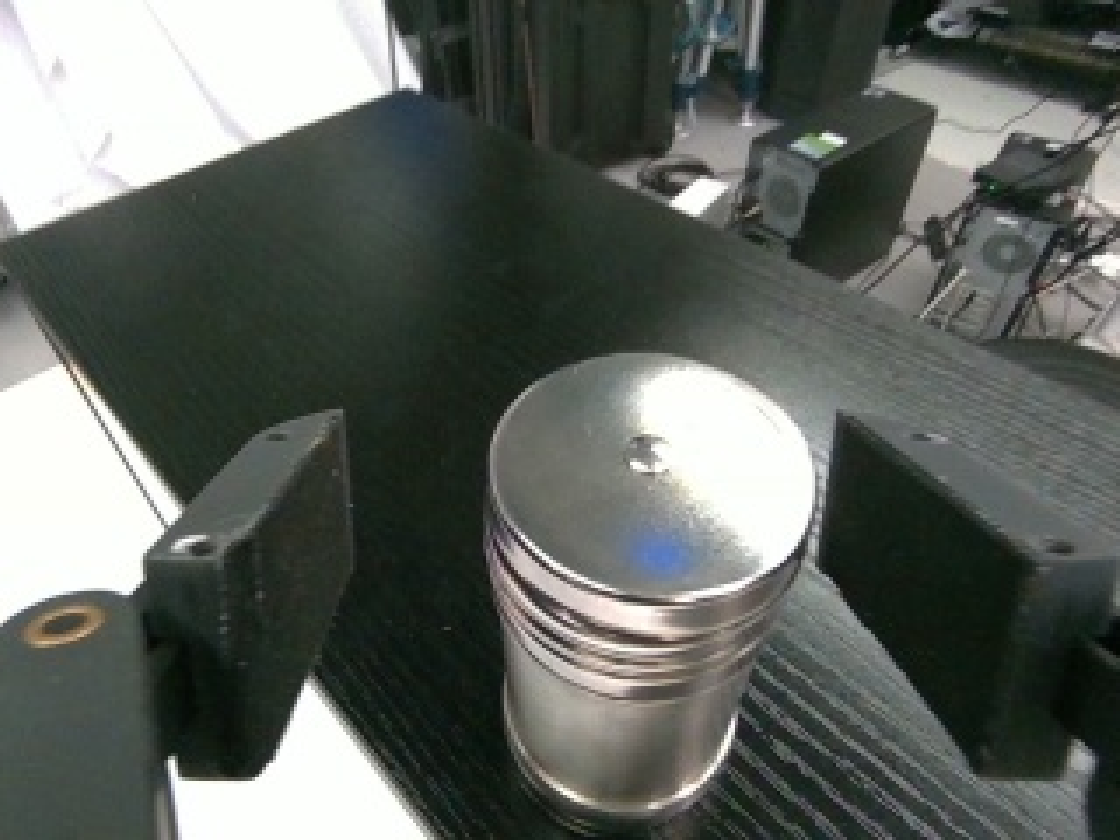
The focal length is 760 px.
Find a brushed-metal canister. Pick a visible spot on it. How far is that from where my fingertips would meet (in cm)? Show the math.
Where the fingertips would meet: pixel (577, 463), depth: about 11.2 cm
Brushed-metal canister: pixel (649, 460), depth: about 9.4 cm
Forward = object depth - fingertip depth = 9.4 - 11.2 = -1.8 cm
Right of the fingertips: about 0.7 cm
Down from the fingertips: about -0.1 cm
Distance = sqrt(forward^2 + right^2 + down^2) = sqrt((-1.8)^2 + 0.7^2 + (-0.1)^2) = 1.9 cm
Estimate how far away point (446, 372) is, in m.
0.226
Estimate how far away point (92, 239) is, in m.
0.290
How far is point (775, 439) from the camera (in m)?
0.096
